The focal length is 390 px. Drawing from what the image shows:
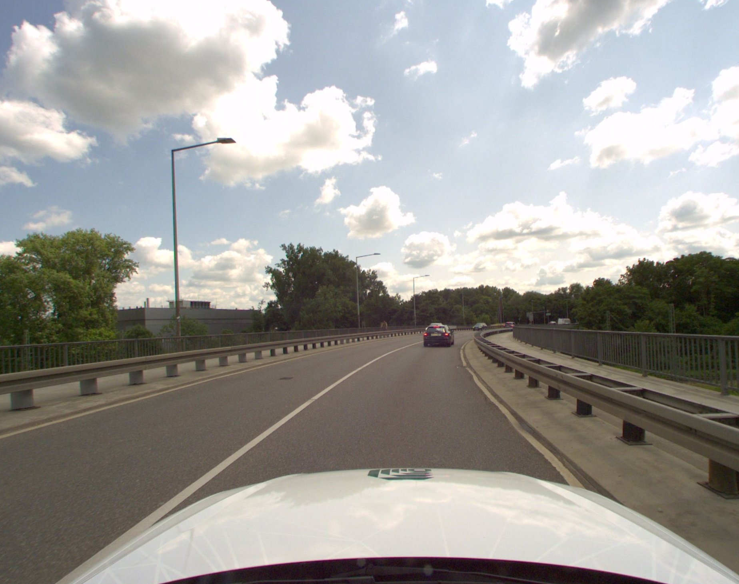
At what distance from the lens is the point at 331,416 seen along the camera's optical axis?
6.33m

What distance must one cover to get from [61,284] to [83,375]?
93.7 m

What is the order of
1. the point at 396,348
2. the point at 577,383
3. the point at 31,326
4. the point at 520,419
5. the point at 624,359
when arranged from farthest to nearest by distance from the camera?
the point at 31,326, the point at 396,348, the point at 624,359, the point at 520,419, the point at 577,383

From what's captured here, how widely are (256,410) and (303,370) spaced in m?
5.95

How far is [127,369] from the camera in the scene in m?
8.94

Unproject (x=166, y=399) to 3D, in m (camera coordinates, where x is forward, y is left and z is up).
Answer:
(8.16, 4.15, -2.21)

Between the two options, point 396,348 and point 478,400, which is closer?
point 478,400

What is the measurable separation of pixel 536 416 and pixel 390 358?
10.9 m

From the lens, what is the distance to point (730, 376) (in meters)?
5.95

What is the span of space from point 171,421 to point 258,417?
133 cm

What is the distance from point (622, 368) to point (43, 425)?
1231 centimetres

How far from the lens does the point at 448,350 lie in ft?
70.3

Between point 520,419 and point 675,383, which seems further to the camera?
point 675,383

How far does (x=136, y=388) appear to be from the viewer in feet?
29.7

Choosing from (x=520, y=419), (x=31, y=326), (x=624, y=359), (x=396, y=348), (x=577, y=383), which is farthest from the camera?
(x=31, y=326)

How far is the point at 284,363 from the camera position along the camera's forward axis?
14998 mm

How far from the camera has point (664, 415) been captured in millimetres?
3125

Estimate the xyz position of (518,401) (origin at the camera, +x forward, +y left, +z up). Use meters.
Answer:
(6.88, -2.78, -2.00)

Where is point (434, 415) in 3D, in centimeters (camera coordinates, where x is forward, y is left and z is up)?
(630, -111, -203)

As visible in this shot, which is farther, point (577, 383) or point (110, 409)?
point (110, 409)

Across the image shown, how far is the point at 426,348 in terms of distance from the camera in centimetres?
2309

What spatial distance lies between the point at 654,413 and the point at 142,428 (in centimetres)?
644

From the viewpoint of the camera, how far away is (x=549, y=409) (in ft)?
19.9
